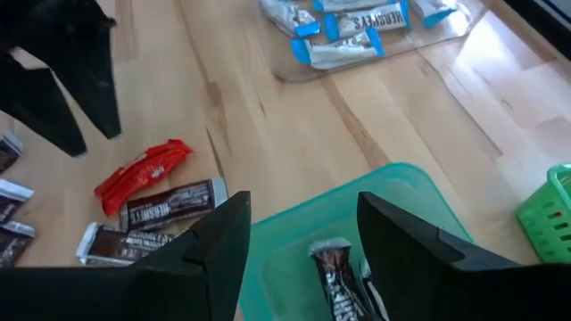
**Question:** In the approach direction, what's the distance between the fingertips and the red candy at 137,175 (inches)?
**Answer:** Looks like 4.6 in.

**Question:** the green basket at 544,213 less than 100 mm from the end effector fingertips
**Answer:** Nope.

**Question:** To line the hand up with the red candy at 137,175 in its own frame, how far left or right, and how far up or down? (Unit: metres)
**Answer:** The gripper should go 0.128 m to the left and 0.038 m down.

